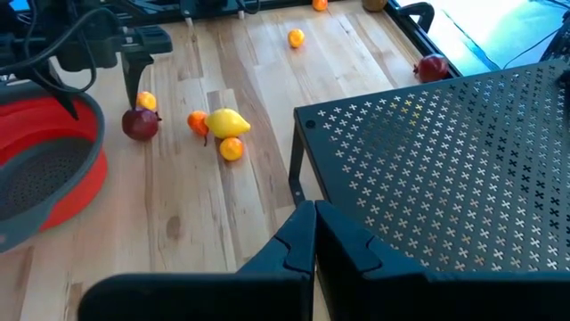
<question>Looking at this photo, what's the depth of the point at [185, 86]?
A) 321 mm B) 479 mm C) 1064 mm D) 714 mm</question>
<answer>B</answer>
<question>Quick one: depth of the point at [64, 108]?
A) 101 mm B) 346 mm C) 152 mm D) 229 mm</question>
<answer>B</answer>
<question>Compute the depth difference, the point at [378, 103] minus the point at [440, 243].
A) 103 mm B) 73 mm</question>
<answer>B</answer>
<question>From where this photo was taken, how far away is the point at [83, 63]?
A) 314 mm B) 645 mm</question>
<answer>A</answer>
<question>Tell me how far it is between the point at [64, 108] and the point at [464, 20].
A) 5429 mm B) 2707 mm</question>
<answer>B</answer>
